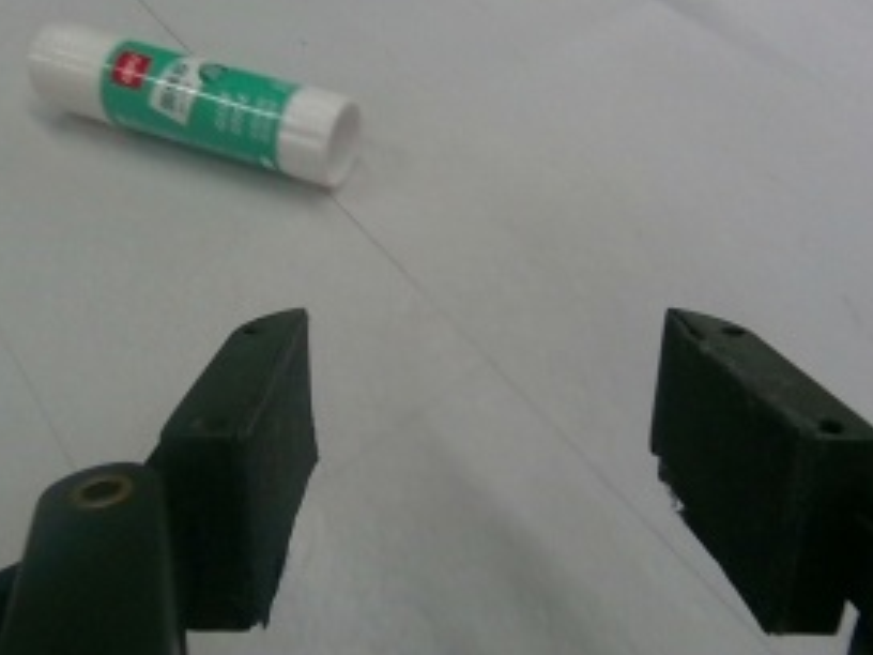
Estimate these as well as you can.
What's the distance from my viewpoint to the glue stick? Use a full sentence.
The distance from the camera to the glue stick is 0.186 meters.

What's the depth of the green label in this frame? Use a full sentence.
The camera is separated from the green label by 0.191 meters.

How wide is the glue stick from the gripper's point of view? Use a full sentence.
The glue stick has a width of 0.024 meters.

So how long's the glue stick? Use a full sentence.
Tip to tip, the glue stick measures about 0.099 meters.

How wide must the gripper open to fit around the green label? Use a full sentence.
The green label is roughly 0.023 meters across.

